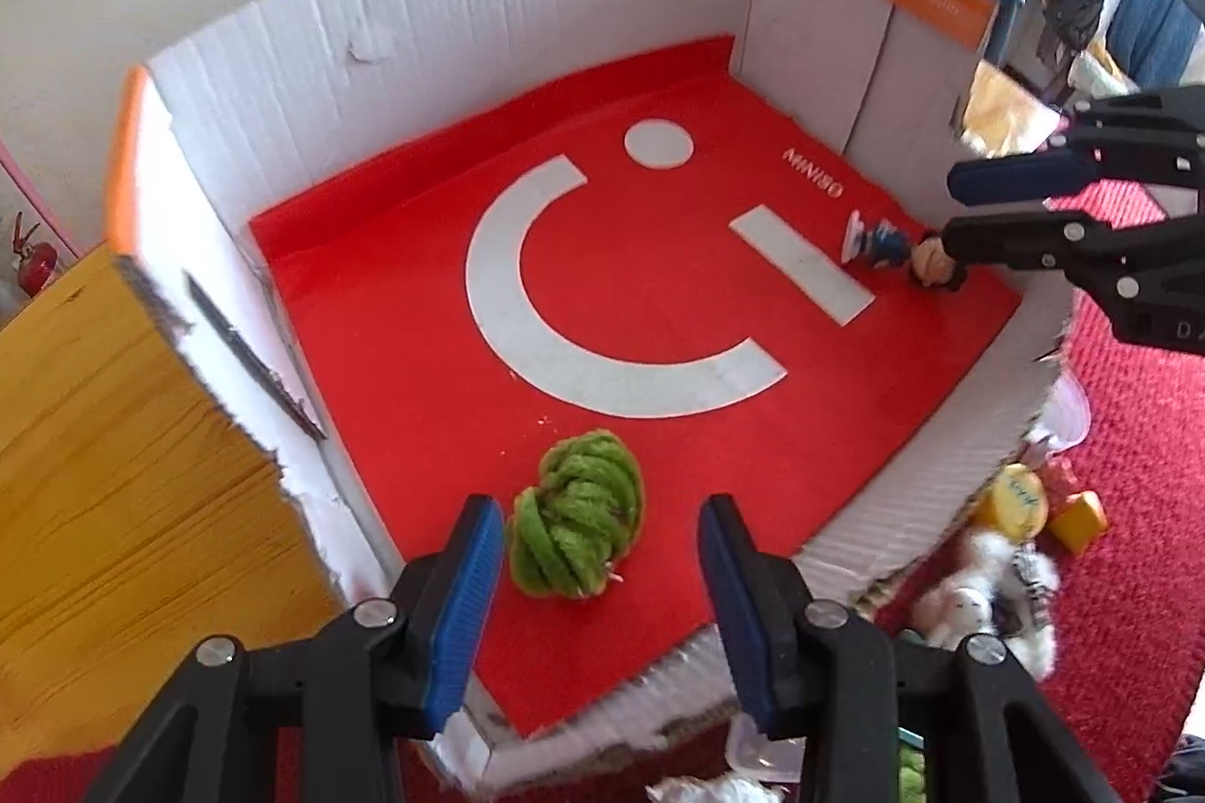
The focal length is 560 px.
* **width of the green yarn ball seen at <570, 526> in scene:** 3.0 centimetres
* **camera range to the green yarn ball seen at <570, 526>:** 12.9 centimetres
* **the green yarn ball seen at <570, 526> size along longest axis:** 4.4 centimetres
